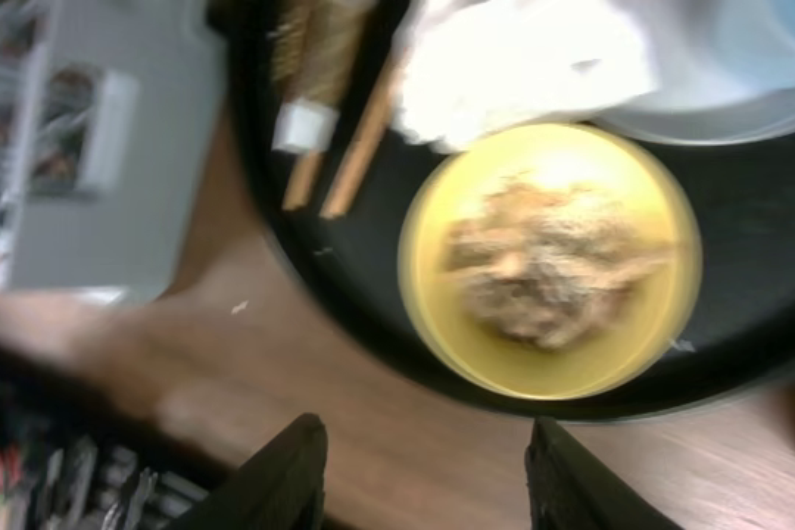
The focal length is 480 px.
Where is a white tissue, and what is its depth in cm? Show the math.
Location: (513, 61)
Endpoints: (398, 75), (654, 75)
Size in the image = 654 - 398 = 256 px
Actual size ≈ 11.3 cm
Depth = focal length · actual size / size in the image = 480 · 11.3 / 256 = 21.2 cm
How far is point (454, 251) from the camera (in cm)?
25.0
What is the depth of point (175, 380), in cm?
31.8
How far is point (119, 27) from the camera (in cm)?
21.4
